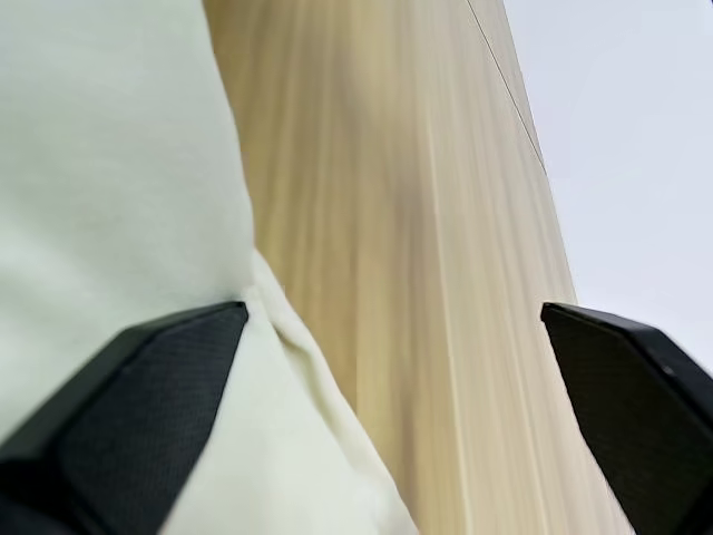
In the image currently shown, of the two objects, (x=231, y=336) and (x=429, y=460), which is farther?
(x=429, y=460)

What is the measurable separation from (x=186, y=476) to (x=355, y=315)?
0.103m

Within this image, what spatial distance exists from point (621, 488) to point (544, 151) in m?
0.673

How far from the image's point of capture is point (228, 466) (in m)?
0.105

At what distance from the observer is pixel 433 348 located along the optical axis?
0.685 feet

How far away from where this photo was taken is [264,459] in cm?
11.3

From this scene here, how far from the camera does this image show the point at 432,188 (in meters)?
0.261

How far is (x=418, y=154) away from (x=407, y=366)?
162 millimetres

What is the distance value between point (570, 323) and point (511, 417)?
22.1cm

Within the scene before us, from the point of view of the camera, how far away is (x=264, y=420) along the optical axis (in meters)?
0.115

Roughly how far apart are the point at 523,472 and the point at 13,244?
313mm

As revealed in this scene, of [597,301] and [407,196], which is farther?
[597,301]

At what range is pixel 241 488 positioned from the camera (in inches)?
4.15

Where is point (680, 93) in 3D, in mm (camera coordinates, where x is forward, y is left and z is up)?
(487, -465, 286)

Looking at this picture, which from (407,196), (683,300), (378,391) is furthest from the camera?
(683,300)

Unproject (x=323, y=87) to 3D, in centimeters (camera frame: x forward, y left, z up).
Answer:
(18.6, 2.3, 10.9)

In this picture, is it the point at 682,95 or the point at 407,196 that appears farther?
the point at 682,95

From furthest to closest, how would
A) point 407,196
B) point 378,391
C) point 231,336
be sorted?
point 407,196
point 378,391
point 231,336

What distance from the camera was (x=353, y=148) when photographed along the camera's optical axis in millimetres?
195

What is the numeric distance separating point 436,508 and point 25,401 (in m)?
0.172

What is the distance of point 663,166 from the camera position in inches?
19.26

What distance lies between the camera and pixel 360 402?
0.493 feet

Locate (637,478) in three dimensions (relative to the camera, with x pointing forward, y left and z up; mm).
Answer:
(62, -50, -35)
